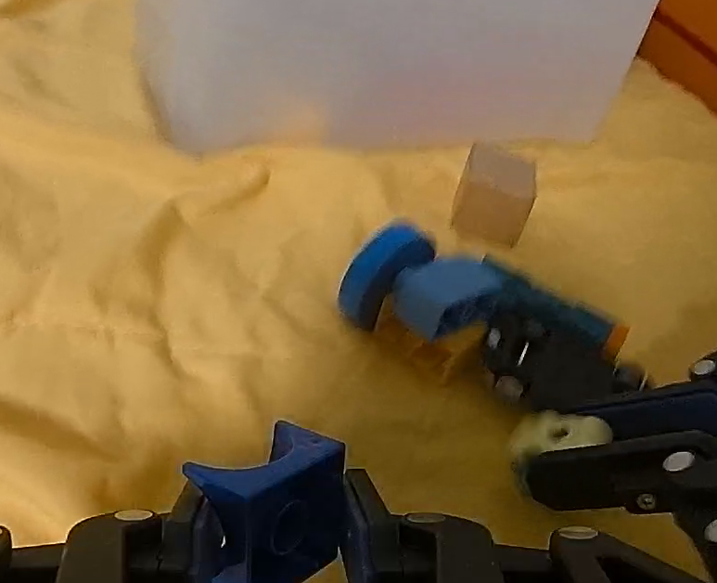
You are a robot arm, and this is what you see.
If you measured from the camera, how much farther would the wooden cube at pixel (495, 193) be than the spot at pixel (286, 520)? Use centimeters.
14.3 centimetres
From where the camera sits, does the dark blue block at pixel (271, 530) lie nearer than the spot at pixel (52, 226)? Yes or no?
yes
Can you tell how far the spot at pixel (426, 504) is from the camera? Use centimeters.
19.3 centimetres
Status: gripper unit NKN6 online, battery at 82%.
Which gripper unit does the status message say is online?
Unit NKN6
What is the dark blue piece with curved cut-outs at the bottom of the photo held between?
It is held between the black gripper's fingers.
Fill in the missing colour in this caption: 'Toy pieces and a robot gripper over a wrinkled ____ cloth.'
Yellow
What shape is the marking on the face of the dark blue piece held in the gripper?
Circle
